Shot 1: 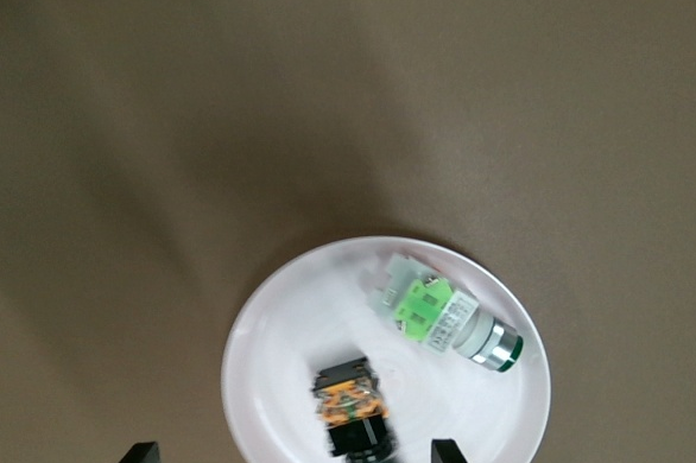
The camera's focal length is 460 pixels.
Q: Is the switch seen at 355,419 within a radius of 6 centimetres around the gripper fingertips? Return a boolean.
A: false
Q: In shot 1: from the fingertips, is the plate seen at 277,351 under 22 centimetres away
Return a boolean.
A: true
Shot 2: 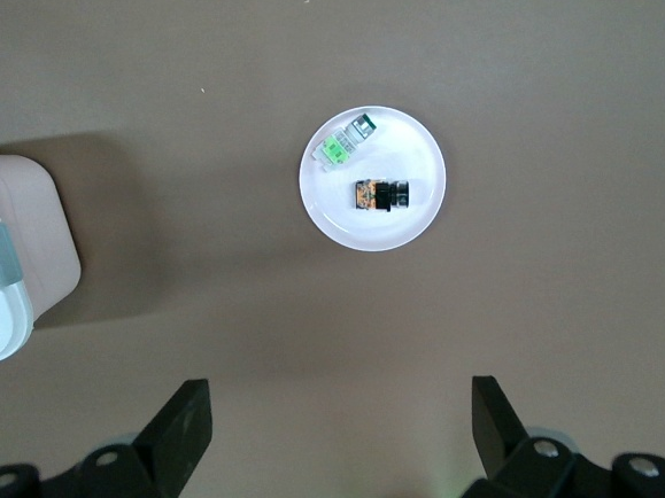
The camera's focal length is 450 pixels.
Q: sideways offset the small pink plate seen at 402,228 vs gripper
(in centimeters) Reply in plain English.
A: In the left-right direction, the small pink plate seen at 402,228 is displaced from the claw by 5.7 centimetres to the right.
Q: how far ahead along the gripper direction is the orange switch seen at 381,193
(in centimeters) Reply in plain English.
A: The approach-axis offset between the TCP and the orange switch seen at 381,193 is 39.6 centimetres.
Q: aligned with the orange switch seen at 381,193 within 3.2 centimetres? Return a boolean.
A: false
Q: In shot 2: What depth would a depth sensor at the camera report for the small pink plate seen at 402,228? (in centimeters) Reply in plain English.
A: Looking through the camera, the small pink plate seen at 402,228 is about 58.4 centimetres away.
